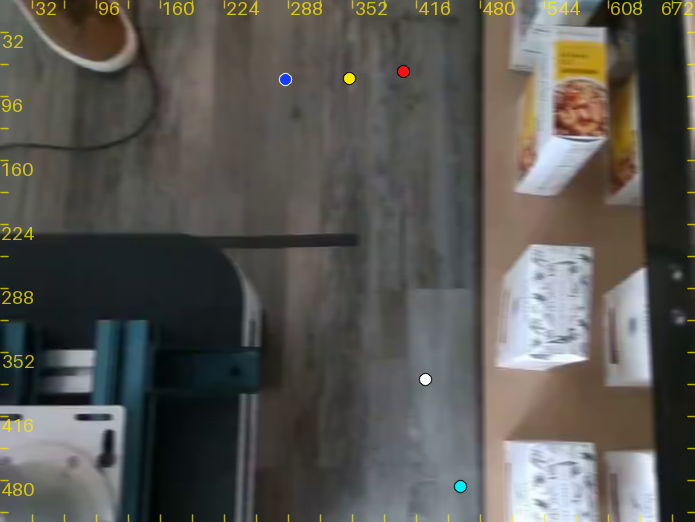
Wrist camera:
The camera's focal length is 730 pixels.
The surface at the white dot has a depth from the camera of 38.9 inches.
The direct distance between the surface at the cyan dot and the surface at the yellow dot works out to 23.2 inches.
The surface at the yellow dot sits 42.1 inches from the camera.
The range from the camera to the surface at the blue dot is 42.4 inches.
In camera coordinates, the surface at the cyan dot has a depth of 37.7 inches.
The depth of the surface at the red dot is 42.1 inches.
